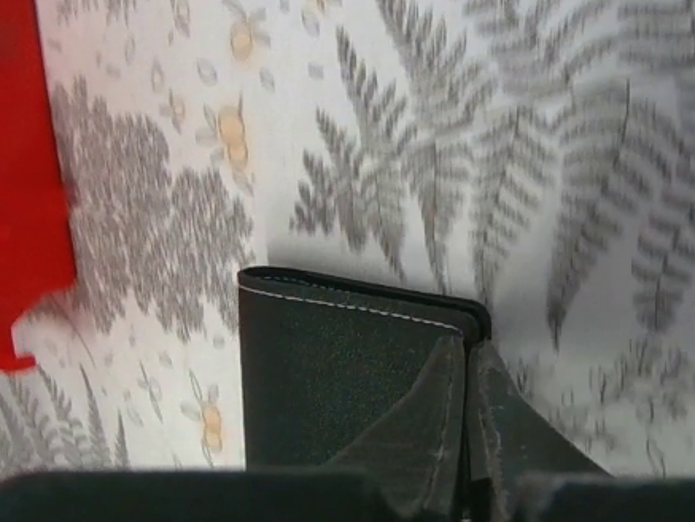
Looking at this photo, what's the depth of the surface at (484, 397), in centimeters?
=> 10.4 centimeters
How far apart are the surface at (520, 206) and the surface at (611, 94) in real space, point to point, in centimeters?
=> 3.0 centimeters
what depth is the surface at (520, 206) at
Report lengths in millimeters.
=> 144 millimeters
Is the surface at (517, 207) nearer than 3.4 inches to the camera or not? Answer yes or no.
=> no
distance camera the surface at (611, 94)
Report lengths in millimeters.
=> 126 millimeters
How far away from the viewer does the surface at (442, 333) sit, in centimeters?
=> 15.1 centimeters
